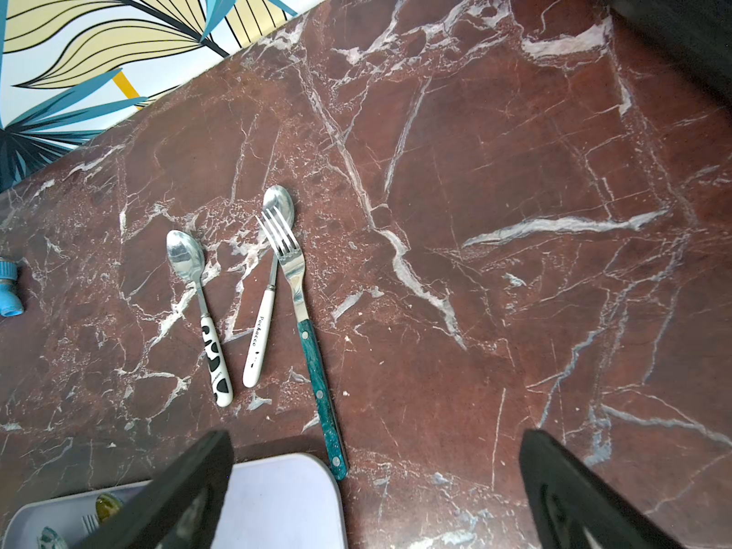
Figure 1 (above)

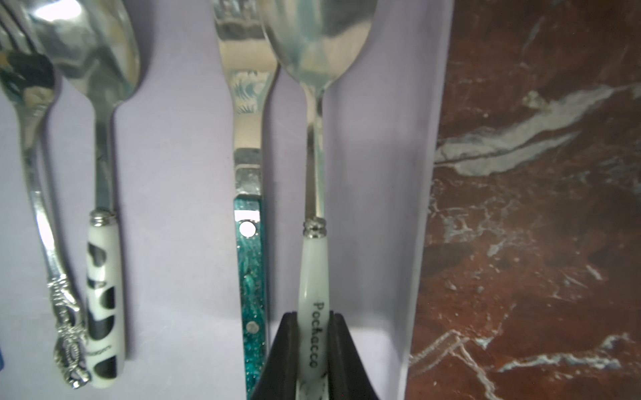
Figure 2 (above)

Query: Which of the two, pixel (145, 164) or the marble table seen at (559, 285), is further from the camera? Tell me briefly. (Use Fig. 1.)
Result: Pixel (145, 164), by depth.
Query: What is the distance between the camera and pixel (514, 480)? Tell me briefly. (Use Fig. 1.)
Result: Its depth is about 19.8cm.
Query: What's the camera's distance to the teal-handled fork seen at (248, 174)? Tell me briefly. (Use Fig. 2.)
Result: That's 9.4cm.
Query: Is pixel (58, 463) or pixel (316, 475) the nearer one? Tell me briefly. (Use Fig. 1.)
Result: pixel (316, 475)
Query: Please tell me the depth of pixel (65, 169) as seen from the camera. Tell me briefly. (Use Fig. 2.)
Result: The camera is 10.1cm from pixel (65, 169).
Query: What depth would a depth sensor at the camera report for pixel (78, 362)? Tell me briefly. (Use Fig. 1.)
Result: Around 37.1cm.
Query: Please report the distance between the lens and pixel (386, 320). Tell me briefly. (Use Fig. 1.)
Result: I'd estimate 25.2cm.
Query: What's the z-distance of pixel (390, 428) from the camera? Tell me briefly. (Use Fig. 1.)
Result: Maybe 23.3cm.
